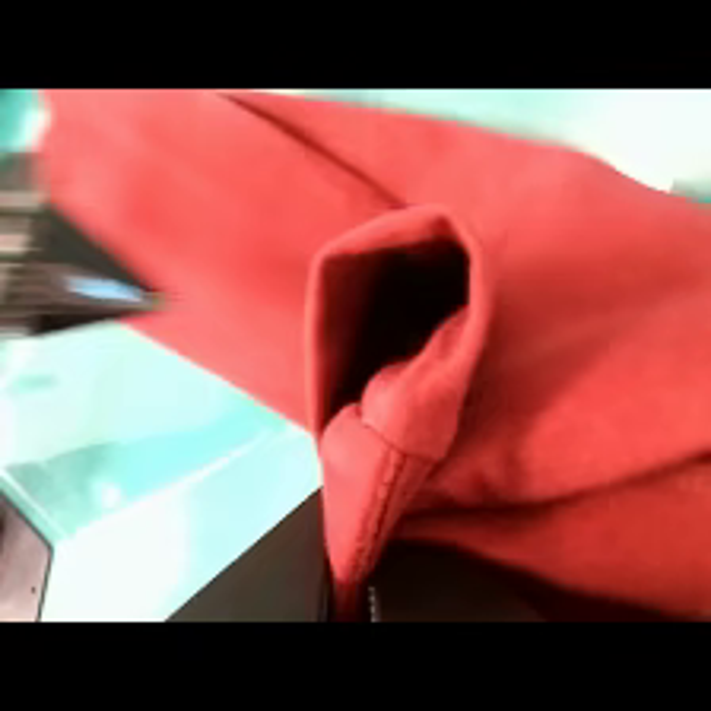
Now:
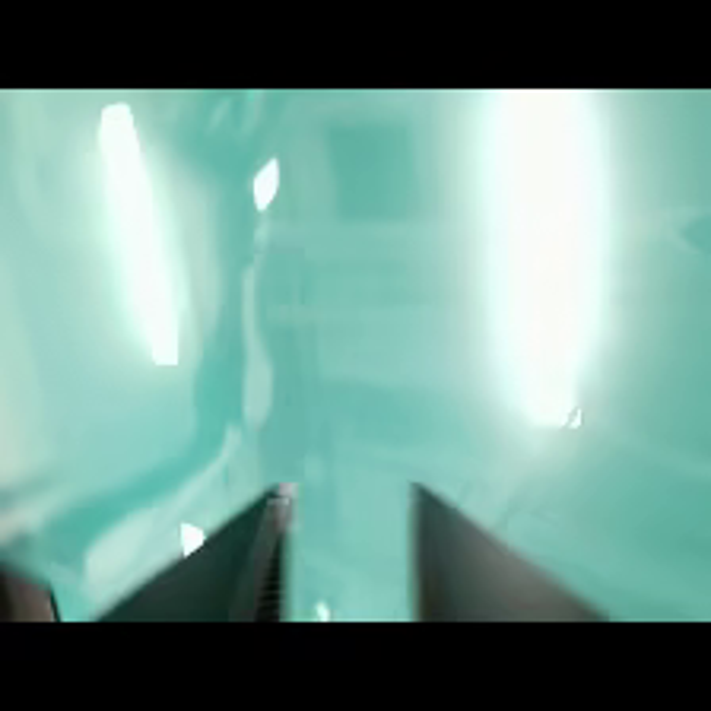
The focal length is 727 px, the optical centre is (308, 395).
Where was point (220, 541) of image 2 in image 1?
on the gripper
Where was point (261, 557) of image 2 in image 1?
on the gripper
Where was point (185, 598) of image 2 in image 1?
on the gripper
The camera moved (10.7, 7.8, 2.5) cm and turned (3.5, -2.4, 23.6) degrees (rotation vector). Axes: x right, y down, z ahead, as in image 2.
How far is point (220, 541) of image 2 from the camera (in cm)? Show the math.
Match in image 1: it moves with the camera, so can't triangulate
Depth by eye ≈ 13.2 cm
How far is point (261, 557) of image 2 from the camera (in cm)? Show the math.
Match in image 1: it moves with the camera, so can't triangulate
Depth by eye ≈ 13.4 cm
